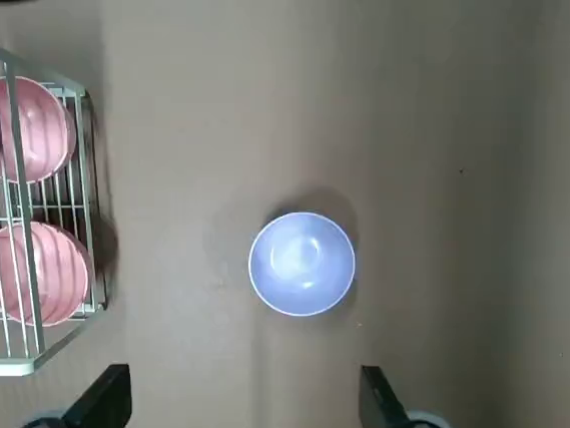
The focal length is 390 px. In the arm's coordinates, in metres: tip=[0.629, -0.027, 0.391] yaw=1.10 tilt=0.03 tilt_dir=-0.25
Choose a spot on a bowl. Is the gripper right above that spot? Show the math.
Bowl: at (301, 256)
Spot straight below the gripper: (264, 240)
Error right in the image ≈ 0.049 m
Error up in the image ≈ -0.021 m
Image right, in the arm's axes = (cos(yaw), sin(yaw)) = (cos(1.10), sin(1.10)) = (0.454, 0.891)
Image up, in the arm's axes = (-sin(yaw), cos(yaw)) = (-0.891, 0.454)
Move = error right × image right + error up × image up = 0.049 × (0.454, 0.891) + (-0.021) × (-0.891, 0.454) = (0.041, 0.034) m
New position = tip + move = (0.629, -0.027) + (0.041, 0.034) = (0.670, 0.007) m
Distance to move = √(0.041² + 0.034²) = 0.053 m
Lined up (within 0.02 m)? 0.053 ≥ 0.02, so no
